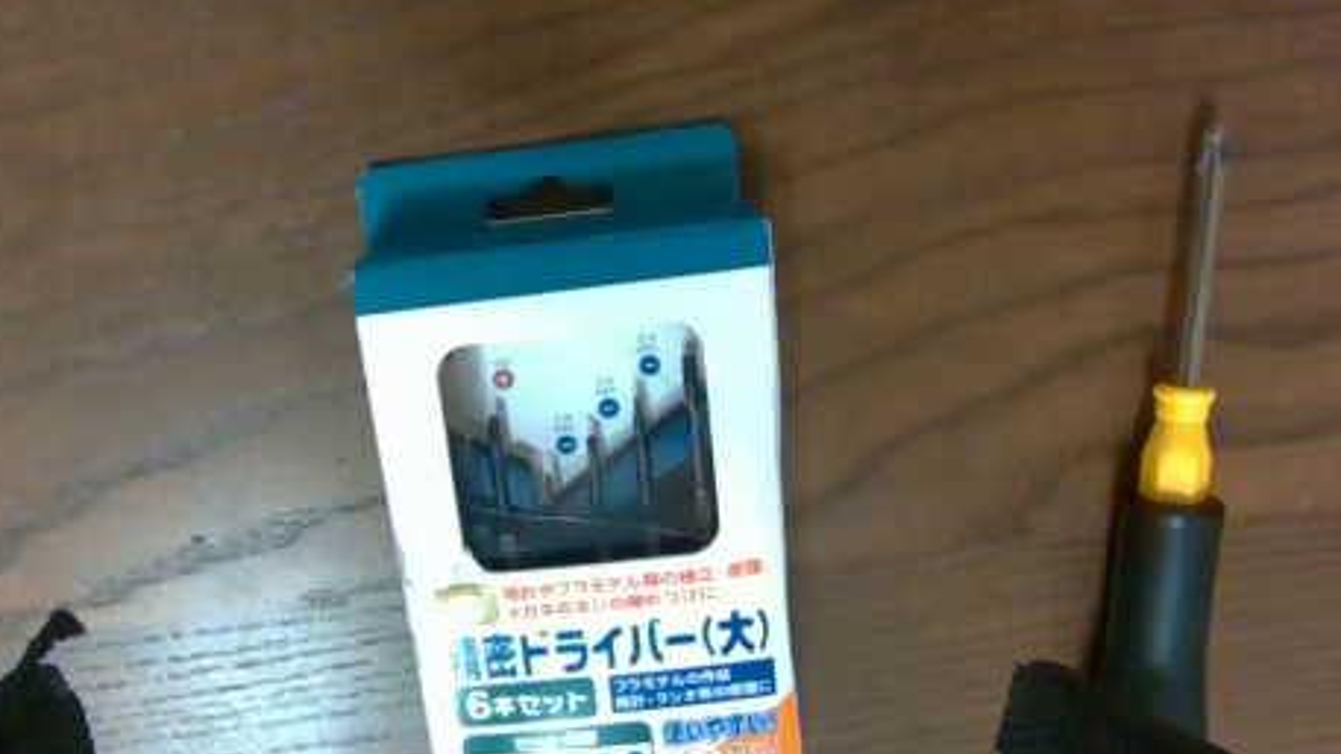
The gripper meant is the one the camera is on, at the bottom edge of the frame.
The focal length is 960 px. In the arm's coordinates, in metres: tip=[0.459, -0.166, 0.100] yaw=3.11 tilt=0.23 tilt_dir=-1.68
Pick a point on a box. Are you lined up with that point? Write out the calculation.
Box: at (564, 268)
Where the gripper would land: (527, 469)
Gap right in the image ≈ 0.007 m
Gap up in the image ≈ 0.042 m
Image right, in the arm's axes = (cos(yaw), sin(yaw)) = (cos(3.11), sin(3.11)) = (-1.000, 0.032)
Image up, in the arm's axes = (-sin(yaw), cos(yaw)) = (-0.032, -1.000)
Move = gap right × image right + gap up × image up = 0.007 × (-1.000, 0.032) + 0.042 × (-0.032, -1.000) = (-0.008, -0.042) m
Goal = tip + move = (0.459, -0.166) + (-0.008, -0.042) = (0.451, -0.208) m
Distance to move = √((-0.008)² + (-0.042)²) = 0.043 m
Lined up (within 0.02 m)? 0.043 ≥ 0.02, so no
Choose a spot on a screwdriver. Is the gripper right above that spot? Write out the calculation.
Screwdriver: at (1166, 550)
Where the gripper would land: (527, 469)
Gap right in the image ≈ 0.130 m
Gap up in the image ≈ -0.015 m
Image right, in the arm's axes = (cos(yaw), sin(yaw)) = (cos(3.11), sin(3.11)) = (-1.000, 0.032)
Image up, in the arm's axes = (-sin(yaw), cos(yaw)) = (-0.032, -1.000)
Move = gap right × image right + gap up × image up = 0.130 × (-1.000, 0.032) + (-0.015) × (-0.032, -1.000) = (-0.130, 0.019) m
Goal = tip + move = (0.459, -0.166) + (-0.130, 0.019) = (0.329, -0.147) m
Distance to move = √((-0.130)² + 0.019²) = 0.131 m
Lined up (within 0.02 m)? 0.131 ≥ 0.02, so no
